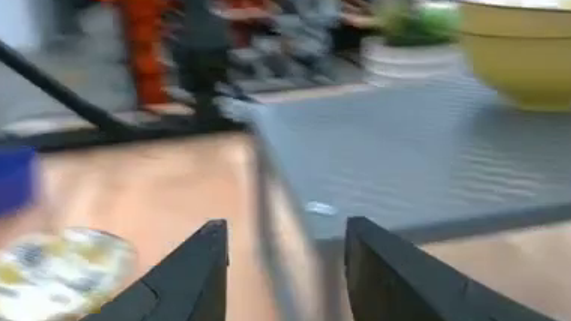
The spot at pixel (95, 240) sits 38.0 centimetres from the camera.
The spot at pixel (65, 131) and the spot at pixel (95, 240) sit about 43.0 centimetres from each other.
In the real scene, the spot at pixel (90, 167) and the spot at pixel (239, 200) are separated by 25.3 centimetres, point to point.
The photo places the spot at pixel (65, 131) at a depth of 74.4 centimetres.
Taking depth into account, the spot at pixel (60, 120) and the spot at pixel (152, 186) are 32.7 centimetres apart.
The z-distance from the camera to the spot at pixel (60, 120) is 79.8 centimetres.
